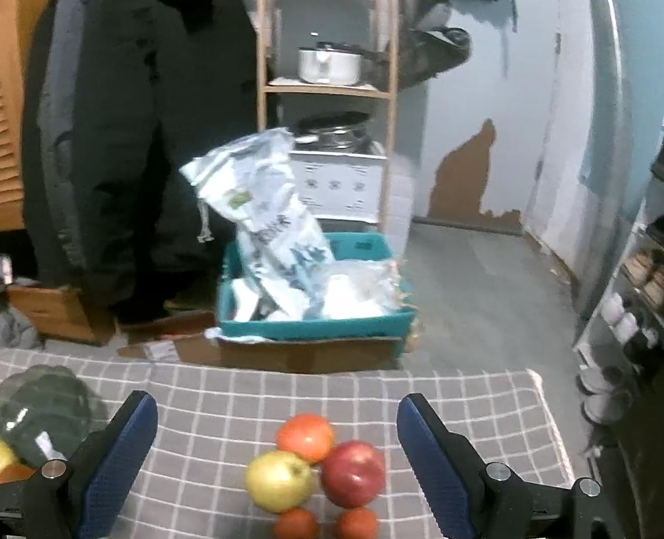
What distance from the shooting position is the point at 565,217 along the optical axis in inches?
58.85

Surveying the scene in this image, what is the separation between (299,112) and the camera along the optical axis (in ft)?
3.22

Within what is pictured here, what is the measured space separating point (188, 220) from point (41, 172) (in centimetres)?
34.4

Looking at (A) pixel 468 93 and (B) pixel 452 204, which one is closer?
(A) pixel 468 93

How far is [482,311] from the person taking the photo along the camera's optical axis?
1242 mm

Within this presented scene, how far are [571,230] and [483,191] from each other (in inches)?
19.56

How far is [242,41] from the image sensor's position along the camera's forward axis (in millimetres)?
743

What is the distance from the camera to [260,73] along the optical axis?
685 mm

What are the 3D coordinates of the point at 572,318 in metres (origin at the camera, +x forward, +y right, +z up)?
(1.250, 1.032, -0.174)

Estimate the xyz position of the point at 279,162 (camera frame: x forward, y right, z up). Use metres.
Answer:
(0.671, -0.096, 0.211)

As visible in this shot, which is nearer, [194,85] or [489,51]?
[194,85]

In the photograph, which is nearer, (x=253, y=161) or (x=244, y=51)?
(x=253, y=161)

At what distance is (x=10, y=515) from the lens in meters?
0.04

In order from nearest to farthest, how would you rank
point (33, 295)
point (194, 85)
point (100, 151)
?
1. point (100, 151)
2. point (194, 85)
3. point (33, 295)

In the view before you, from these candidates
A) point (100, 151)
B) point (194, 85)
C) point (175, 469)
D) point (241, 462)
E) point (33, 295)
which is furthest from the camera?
point (33, 295)

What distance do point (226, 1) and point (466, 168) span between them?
51.21 inches

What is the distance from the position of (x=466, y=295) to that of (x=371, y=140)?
0.74 m

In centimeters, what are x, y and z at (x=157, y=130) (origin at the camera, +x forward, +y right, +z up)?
(56.6, -30.9, 26.7)

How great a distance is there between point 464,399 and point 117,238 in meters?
0.66

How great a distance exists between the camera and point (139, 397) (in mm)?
91

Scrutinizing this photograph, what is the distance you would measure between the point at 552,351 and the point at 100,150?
142.1 centimetres

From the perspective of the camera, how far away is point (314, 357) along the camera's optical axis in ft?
2.12

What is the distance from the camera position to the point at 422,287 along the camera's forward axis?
1334mm
